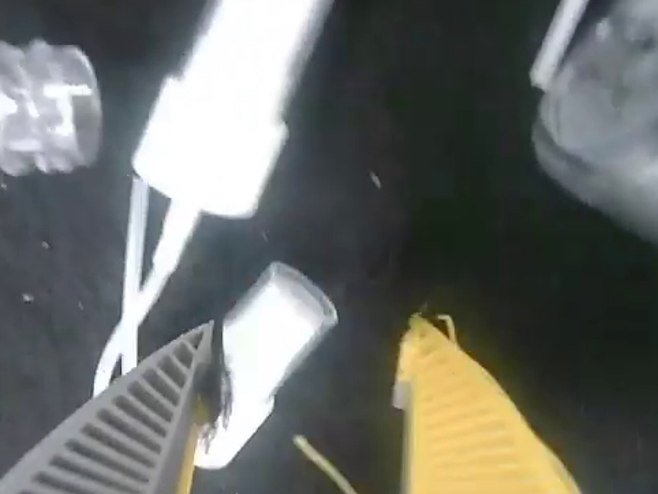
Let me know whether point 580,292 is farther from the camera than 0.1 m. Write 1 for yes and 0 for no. 1
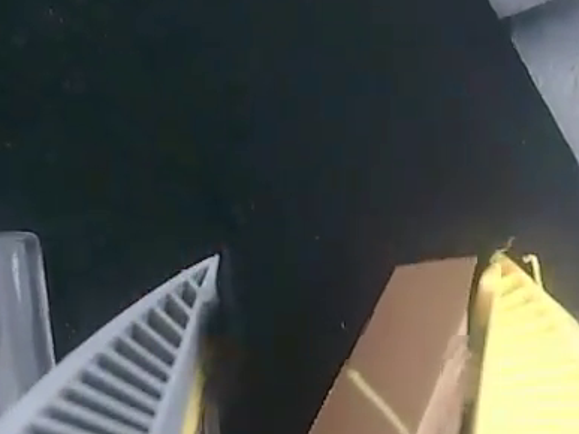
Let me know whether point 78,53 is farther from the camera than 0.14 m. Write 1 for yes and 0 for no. 1
